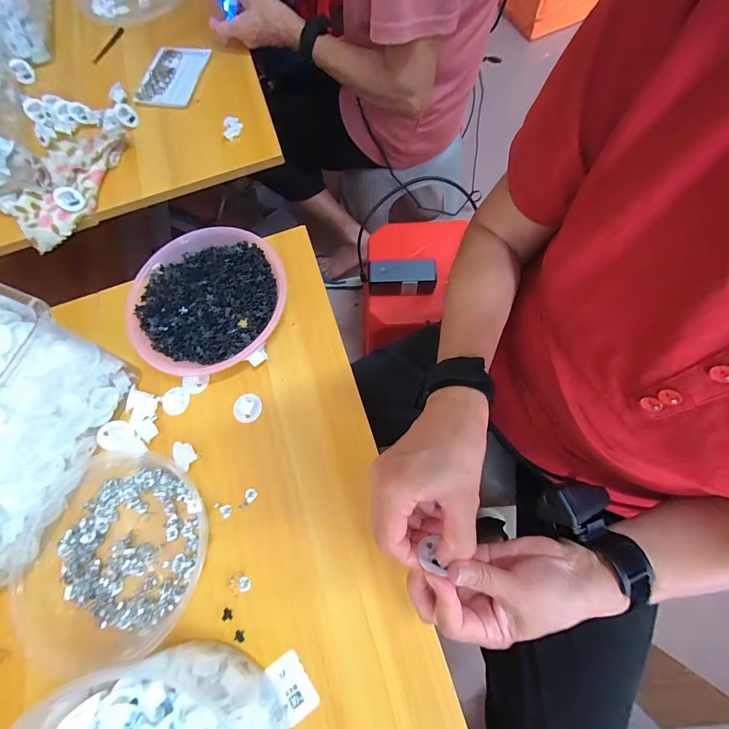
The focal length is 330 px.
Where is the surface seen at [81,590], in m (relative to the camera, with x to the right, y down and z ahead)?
(-0.289, 0.230, 0.336)

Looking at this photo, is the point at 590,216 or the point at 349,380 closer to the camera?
the point at 590,216

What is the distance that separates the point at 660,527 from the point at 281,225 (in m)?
1.144

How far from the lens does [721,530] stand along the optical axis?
26.6cm

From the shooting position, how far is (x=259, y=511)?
0.350 m

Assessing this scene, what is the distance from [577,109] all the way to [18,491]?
561mm

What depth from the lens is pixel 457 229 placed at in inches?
27.51

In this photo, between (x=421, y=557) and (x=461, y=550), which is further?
(x=421, y=557)

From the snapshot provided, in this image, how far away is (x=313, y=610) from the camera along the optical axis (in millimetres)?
318

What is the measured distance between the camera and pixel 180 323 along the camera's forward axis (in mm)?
408

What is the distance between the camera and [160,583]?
333 mm

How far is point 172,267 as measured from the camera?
424 mm

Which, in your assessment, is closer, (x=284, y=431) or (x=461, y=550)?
(x=461, y=550)

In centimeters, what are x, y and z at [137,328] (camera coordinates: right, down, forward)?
(-27.0, -4.3, 39.2)

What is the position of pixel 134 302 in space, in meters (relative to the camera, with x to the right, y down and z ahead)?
(-0.281, -0.075, 0.402)

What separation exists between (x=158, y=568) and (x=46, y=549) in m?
0.129

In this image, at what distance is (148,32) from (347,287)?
0.638m

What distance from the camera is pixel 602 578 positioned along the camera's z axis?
248 mm

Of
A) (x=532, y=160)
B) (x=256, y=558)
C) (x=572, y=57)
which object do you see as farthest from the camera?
(x=256, y=558)

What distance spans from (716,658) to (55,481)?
122.4cm

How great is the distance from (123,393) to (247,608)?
27.5 centimetres

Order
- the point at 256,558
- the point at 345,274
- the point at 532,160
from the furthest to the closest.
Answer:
the point at 345,274 → the point at 256,558 → the point at 532,160

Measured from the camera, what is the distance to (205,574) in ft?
1.092
